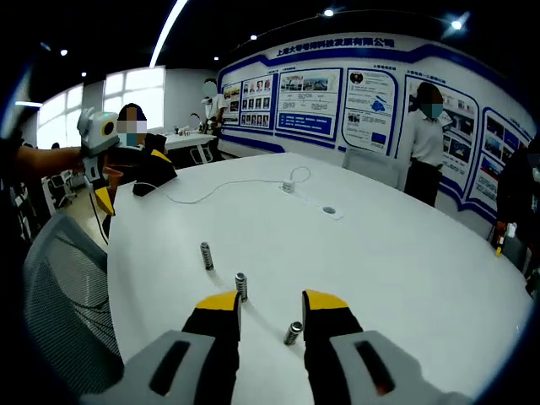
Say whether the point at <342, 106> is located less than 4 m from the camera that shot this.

Yes

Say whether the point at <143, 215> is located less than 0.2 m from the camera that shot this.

No

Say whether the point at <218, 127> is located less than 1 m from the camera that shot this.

No

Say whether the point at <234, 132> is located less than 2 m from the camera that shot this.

No

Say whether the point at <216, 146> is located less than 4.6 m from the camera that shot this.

Yes

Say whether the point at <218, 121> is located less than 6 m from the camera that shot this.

Yes

